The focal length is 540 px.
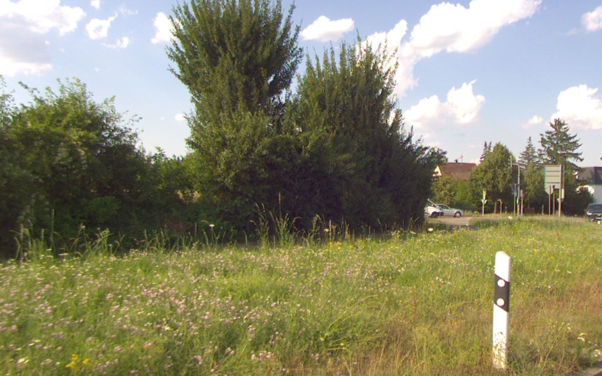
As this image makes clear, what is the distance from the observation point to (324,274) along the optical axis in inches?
267

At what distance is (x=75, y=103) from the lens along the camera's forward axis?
1418cm

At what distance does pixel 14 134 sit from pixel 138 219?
3.66 m

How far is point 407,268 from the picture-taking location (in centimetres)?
757

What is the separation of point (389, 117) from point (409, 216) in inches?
199

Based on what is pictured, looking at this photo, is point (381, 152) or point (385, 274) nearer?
point (385, 274)

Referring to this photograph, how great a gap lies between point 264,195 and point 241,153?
4.69ft

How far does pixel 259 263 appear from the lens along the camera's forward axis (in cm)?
817

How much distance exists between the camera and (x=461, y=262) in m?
8.25

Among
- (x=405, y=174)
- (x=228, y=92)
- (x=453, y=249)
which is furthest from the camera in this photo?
(x=405, y=174)

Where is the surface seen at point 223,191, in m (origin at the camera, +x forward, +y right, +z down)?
(17.17, -2.39, 0.11)

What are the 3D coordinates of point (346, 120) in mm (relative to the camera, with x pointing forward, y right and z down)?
(25512, 2165, -3051)

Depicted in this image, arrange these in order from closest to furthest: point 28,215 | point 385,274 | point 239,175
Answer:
point 385,274 → point 28,215 → point 239,175

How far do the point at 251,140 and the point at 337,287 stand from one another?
35.6 ft

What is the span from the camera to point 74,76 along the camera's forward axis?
1440 centimetres

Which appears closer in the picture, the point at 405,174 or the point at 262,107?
the point at 262,107

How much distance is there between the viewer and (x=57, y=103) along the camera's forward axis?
46.8ft

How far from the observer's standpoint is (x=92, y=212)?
13.5 metres

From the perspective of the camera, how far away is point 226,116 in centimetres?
1809

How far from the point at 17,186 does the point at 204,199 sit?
5.67m

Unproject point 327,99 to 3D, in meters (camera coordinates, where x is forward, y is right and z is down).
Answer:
(25.04, 1.25, -3.89)

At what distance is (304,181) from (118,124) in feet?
19.7

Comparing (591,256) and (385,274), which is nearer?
(385,274)
